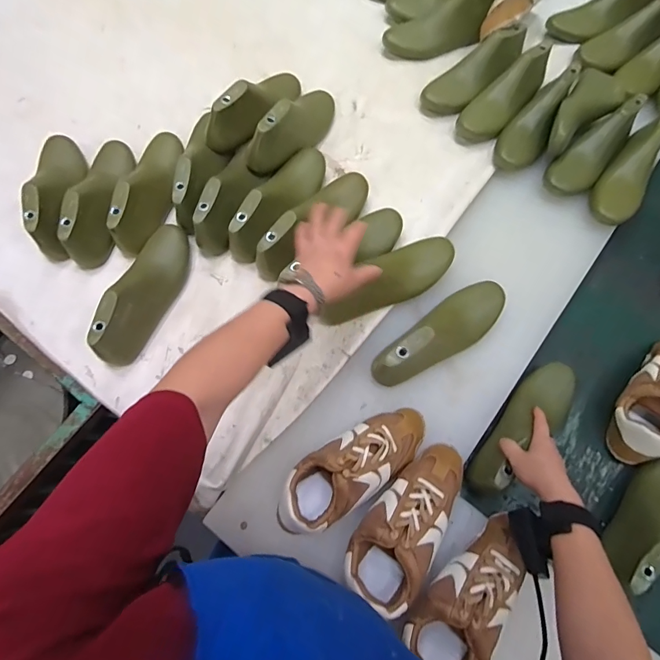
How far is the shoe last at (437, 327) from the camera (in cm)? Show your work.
Opposite edges: (380, 384), (501, 287)
Actual size across the view ≈ 22.7 cm
Apparent size = √((501 − 380)² + (384 − 287)²) = 155 px
Focal length ≈ 400 px
Depth = focal length × actual size ÷ apparent size = 400 × 22.7 ÷ 155 = 58.6 cm
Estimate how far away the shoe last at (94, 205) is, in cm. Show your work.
Opposite edges: (114, 140), (80, 267)
Actual size across the view ≈ 22.6 cm
Apparent size = √((114 − 80)² + (267 − 140)²) = 131 px
Depth = focal length × actual size ÷ apparent size = 400 × 22.6 ÷ 131 = 69.0 cm
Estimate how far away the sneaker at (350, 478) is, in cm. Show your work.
Opposite edges: (277, 520), (422, 418)
Actual size across the view ≈ 23.8 cm
Apparent size = √((422 − 277)² + (520 − 418)²) = 177 px
Depth = focal length × actual size ÷ apparent size = 400 × 23.8 ÷ 177 = 53.8 cm
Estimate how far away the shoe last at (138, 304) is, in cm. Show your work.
Opposite edges: (183, 230), (98, 358)
Actual size across the view ≈ 23.5 cm
Apparent size = √((183 − 98)² + (358 − 230)²) = 154 px
Depth = focal length × actual size ÷ apparent size = 400 × 23.5 ÷ 154 = 61.0 cm
